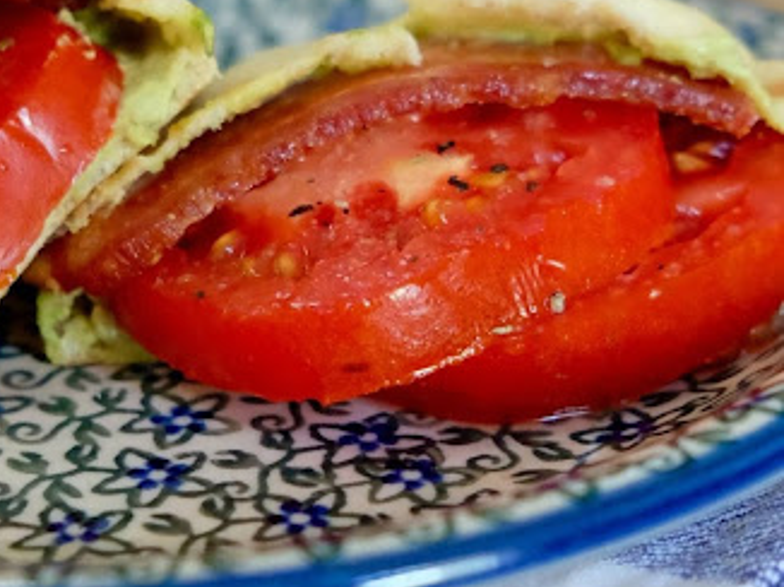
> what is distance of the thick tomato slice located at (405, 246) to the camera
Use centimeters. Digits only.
31.5
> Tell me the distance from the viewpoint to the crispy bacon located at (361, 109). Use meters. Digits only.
0.325
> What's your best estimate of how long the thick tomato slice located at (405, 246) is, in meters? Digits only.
0.063
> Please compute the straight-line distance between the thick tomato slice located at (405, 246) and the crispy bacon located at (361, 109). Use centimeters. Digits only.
1.9
